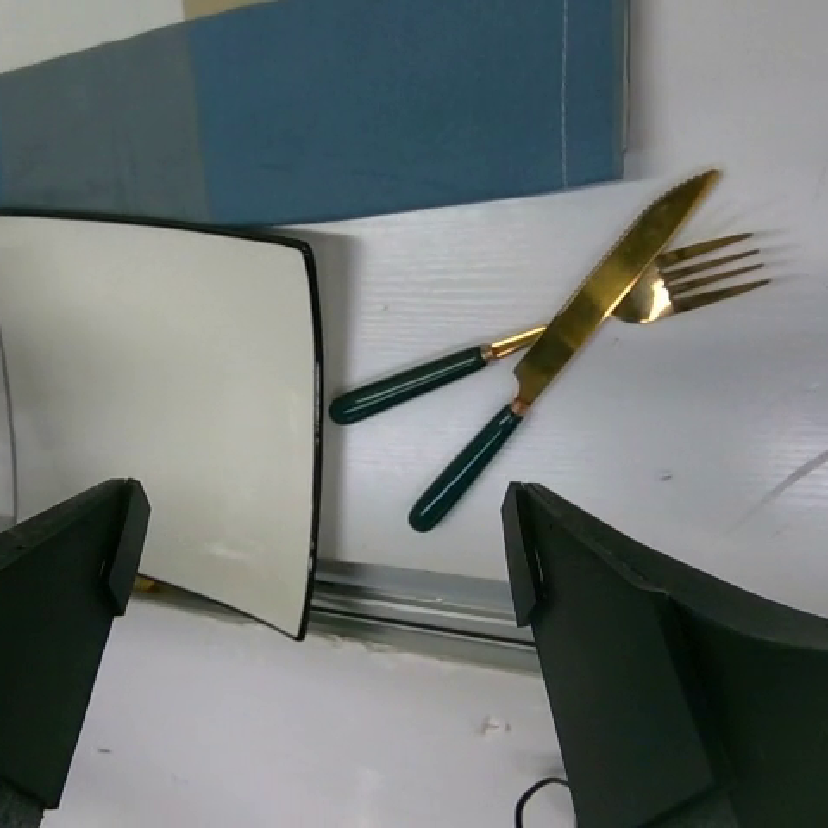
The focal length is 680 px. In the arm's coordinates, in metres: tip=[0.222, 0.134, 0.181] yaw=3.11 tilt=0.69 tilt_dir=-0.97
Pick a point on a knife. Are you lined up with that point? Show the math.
Knife: at (606, 285)
Where the gripper would land if lowered straight down: (507, 341)
Offset right in the picture ≈ 0.037 m
Offset up in the picture ≈ 0.026 m
Picture right, in the arm's axes = (cos(yaw), sin(yaw)) = (cos(3.11), sin(3.11)) = (-1.000, 0.032)
Picture up, in the arm's axes = (-sin(yaw), cos(yaw)) = (-0.032, -1.000)
Move = offset right × picture right + offset up × picture up = 0.037 × (-1.000, 0.032) + 0.026 × (-0.032, -1.000) = (-0.038, -0.025) m
New position = tip + move = (0.222, 0.134) + (-0.038, -0.025) = (0.184, 0.109) m
Distance to move = √((-0.038)² + (-0.025)²) = 0.045 m
Lined up (within 0.02 m)? 0.045 ≥ 0.02, so no
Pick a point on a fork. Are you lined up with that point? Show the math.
Fork: at (664, 294)
Where the gripper would land if lowered straight down: (507, 341)
Offset right in the picture ≈ 0.059 m
Offset up in the picture ≈ 0.024 m
Picture right, in the arm's axes = (cos(yaw), sin(yaw)) = (cos(3.11), sin(3.11)) = (-1.000, 0.032)
Picture up, in the arm's axes = (-sin(yaw), cos(yaw)) = (-0.032, -1.000)
Move = offset right × picture right + offset up × picture up = 0.059 × (-1.000, 0.032) + 0.024 × (-0.032, -1.000) = (-0.060, -0.022) m
New position = tip + move = (0.222, 0.134) + (-0.060, -0.022) = (0.162, 0.112) m
Distance to move = √((-0.060)² + (-0.022)²) = 0.064 m
Lined up (within 0.02 m)? 0.064 ≥ 0.02, so no
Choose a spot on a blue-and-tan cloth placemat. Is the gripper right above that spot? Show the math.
Blue-and-tan cloth placemat: at (197, 111)
Where the gripper would land if lowered straight down: (507, 341)
Offset right in the picture ≈ -0.146 m
Offset up in the picture ≈ 0.095 m
Picture right, in the arm's axes = (cos(yaw), sin(yaw)) = (cos(3.11), sin(3.11)) = (-1.000, 0.032)
Picture up, in the arm's axes = (-sin(yaw), cos(yaw)) = (-0.032, -1.000)
Move = offset right × picture right + offset up × picture up = -0.146 × (-1.000, 0.032) + 0.095 × (-0.032, -1.000) = (0.143, -0.100) m
New position = tip + move = (0.222, 0.134) + (0.143, -0.100) = (0.365, 0.034) m
Distance to move = √(0.143² + (-0.100)²) = 0.174 m
Lined up (within 0.02 m)? 0.174 ≥ 0.02, so no
